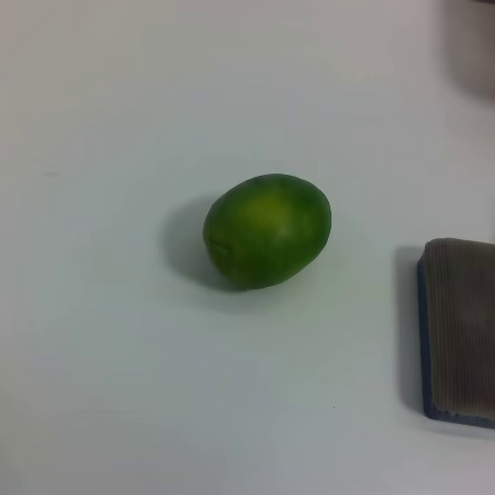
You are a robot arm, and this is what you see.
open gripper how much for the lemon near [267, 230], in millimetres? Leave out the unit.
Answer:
56
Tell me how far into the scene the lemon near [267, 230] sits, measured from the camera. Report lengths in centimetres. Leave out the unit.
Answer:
28.1
